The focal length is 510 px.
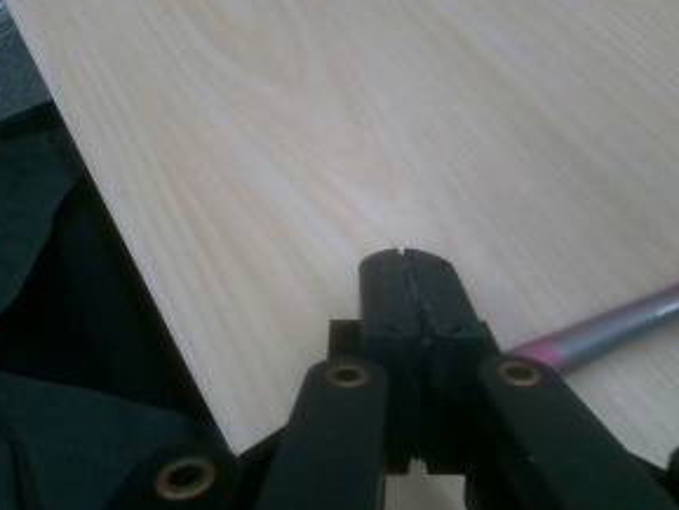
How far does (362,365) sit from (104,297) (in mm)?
180

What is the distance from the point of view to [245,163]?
0.140 meters

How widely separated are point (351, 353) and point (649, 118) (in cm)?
10.5

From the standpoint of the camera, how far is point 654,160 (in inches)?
4.92

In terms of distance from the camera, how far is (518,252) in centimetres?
12.1

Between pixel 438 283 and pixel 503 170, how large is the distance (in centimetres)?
5.4

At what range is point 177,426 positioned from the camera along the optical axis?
0.199 m

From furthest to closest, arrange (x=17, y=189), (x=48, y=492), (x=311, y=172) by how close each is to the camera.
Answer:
(x=17, y=189), (x=48, y=492), (x=311, y=172)

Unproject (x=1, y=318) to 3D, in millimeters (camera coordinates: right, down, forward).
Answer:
(-147, 28, 225)

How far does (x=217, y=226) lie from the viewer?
13.4 cm

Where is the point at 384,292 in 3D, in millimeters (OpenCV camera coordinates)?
(8, 6, 87)

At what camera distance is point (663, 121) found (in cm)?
12.8

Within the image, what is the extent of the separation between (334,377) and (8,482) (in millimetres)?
191

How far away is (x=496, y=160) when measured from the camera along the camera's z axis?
130mm

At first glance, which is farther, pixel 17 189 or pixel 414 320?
pixel 17 189

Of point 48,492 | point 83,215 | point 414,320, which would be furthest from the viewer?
point 83,215

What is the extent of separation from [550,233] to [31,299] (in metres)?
0.215

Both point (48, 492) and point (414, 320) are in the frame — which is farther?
point (48, 492)

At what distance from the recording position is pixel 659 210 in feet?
0.394

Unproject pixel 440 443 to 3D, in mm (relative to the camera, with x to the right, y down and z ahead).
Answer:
(15, 28, 76)

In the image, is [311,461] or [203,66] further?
[203,66]

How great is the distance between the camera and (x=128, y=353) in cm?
21.1

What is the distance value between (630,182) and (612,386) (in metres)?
0.051
